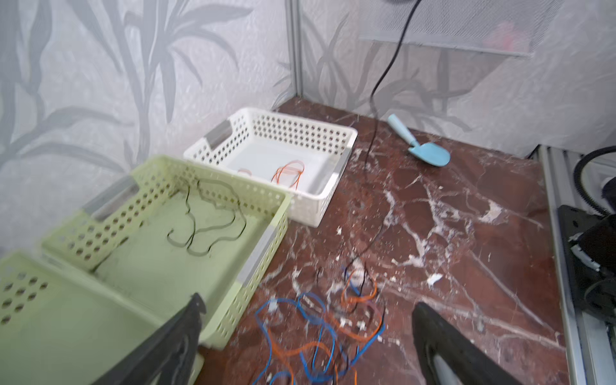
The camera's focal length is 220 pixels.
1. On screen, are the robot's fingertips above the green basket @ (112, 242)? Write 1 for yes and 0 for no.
0.
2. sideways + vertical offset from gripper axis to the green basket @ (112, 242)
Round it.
0.33 meters left, 0.15 meters down.
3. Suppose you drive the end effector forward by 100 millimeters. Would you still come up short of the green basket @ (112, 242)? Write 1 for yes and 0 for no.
1
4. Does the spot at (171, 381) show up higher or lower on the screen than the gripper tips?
Lower.
